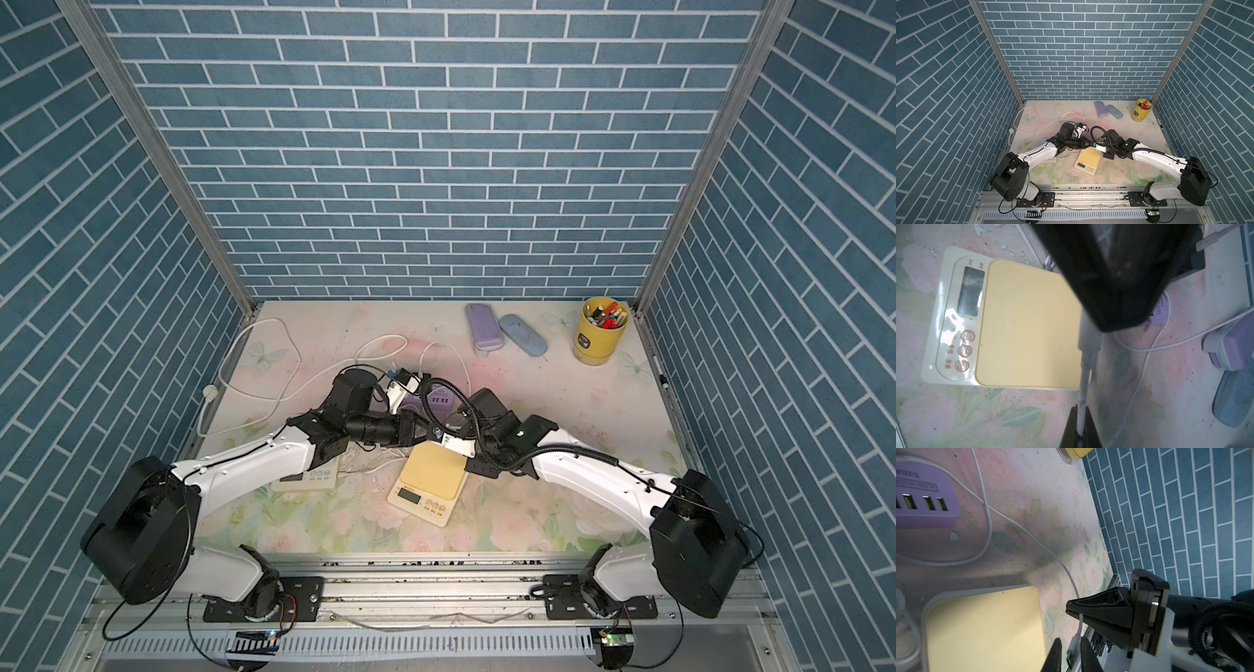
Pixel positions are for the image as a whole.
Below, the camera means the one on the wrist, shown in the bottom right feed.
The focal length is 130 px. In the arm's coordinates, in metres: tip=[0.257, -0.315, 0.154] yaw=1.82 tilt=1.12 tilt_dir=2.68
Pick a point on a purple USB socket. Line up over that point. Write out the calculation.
Purple USB socket: pixel (925, 502)
Spot straight below the gripper: (1002, 627)
Error right in the picture ~ -0.089 m
Error up in the picture ~ 0.115 m
Picture right, in the arm's axes = (cos(yaw), sin(yaw)) = (cos(1.82), sin(1.82)) = (-0.247, 0.969)
Picture up, in the arm's axes = (-sin(yaw), cos(yaw)) = (-0.969, -0.247)
Move = error right * picture right + error up * picture up = -0.089 * (-0.247, 0.969) + 0.115 * (-0.969, -0.247) = (-0.089, -0.115) m
Goal = tip + move = (0.257, -0.315) + (-0.089, -0.115) = (0.168, -0.430) m
Distance to move = sqrt((-0.089)**2 + (-0.115)**2) = 0.145 m
Lined up before the move (within 0.02 m)? 0.145 >= 0.02, so no
